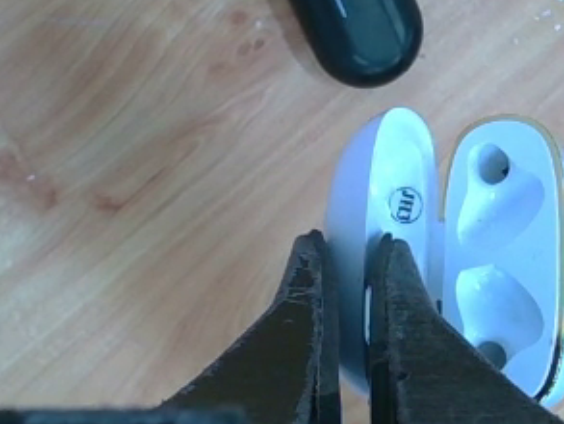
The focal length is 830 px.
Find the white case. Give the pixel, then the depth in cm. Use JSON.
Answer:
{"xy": [511, 249], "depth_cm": 14.5}

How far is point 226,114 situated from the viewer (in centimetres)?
29.5

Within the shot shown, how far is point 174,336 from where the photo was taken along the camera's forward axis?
1.030 ft

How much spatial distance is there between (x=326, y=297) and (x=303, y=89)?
19.2 centimetres

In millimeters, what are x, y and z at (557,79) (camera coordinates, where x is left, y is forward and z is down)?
(-108, 315, -52)

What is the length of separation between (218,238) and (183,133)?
0.040m

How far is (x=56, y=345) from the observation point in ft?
1.005

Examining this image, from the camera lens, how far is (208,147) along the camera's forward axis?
29.7 centimetres

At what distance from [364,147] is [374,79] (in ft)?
0.460

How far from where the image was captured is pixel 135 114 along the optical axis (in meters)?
0.289

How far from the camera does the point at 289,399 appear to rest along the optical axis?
3.15 inches

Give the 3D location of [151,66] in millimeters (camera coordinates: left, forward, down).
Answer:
(44, 285, -50)

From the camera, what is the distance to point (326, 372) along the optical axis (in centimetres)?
9.1

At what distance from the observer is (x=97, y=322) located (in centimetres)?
30.7

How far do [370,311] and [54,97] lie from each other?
202 millimetres
